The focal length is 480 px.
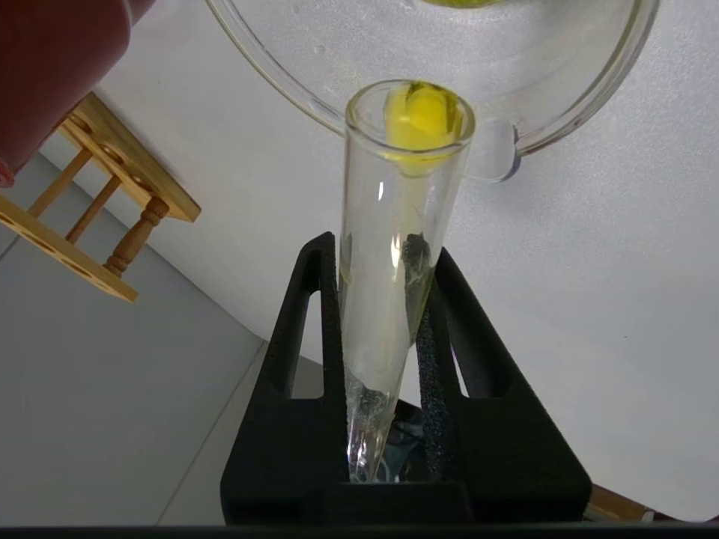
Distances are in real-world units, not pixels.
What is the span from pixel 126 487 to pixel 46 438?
0.157 m

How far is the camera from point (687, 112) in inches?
4.84

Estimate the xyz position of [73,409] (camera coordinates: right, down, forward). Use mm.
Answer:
(-340, 167, 554)

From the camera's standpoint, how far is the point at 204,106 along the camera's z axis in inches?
9.06

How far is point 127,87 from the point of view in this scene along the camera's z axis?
0.251 metres

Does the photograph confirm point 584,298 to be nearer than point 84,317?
Yes

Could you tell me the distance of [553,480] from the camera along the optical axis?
0.069m

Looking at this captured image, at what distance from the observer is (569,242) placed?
0.189 metres

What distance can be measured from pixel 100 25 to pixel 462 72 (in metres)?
0.110

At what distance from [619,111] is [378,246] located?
81 millimetres

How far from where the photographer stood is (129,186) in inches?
13.86

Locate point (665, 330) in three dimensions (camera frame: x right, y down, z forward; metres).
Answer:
(0.129, 0.026, 0.211)

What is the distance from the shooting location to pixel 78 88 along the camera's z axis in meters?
0.148

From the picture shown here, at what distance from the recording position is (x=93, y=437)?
58.3cm

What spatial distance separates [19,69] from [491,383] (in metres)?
0.141

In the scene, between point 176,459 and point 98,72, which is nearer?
point 98,72

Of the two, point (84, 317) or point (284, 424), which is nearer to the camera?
point (284, 424)
